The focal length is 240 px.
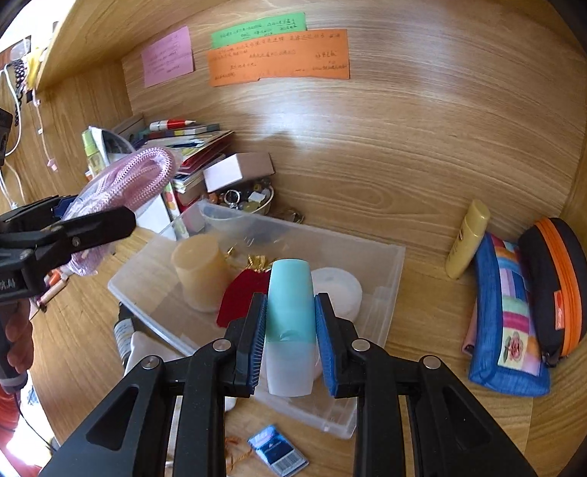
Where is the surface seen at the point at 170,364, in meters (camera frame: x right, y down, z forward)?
(-0.045, 0.046, 0.069)

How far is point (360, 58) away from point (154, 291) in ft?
1.19

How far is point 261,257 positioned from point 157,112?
14.44 inches

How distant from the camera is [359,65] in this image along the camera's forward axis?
0.660 ft

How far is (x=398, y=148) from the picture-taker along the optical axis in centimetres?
24.4

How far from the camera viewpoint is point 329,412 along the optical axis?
16.1cm

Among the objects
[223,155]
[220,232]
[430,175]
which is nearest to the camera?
[430,175]

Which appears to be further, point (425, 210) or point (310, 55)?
point (425, 210)

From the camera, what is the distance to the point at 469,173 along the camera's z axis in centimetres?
21.4

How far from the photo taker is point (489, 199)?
0.21 metres

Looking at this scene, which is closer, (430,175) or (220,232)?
(430,175)

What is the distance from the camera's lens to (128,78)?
1.063ft

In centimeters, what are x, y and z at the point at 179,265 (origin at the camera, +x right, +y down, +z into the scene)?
(-11.3, 2.6, 21.4)

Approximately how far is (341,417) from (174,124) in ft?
1.45

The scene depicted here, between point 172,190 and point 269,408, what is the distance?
0.955 feet

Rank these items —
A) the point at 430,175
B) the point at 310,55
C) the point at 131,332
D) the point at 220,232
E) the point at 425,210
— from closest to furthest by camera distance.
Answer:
1. the point at 131,332
2. the point at 310,55
3. the point at 430,175
4. the point at 425,210
5. the point at 220,232

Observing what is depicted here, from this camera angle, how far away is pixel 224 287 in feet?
0.78

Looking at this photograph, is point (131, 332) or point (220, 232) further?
point (220, 232)

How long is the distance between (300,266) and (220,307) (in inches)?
6.10

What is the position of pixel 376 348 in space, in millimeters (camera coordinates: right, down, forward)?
(30, 40, 75)

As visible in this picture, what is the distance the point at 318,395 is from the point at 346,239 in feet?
0.48

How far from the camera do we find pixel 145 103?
0.36 meters

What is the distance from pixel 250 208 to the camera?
30.0 centimetres
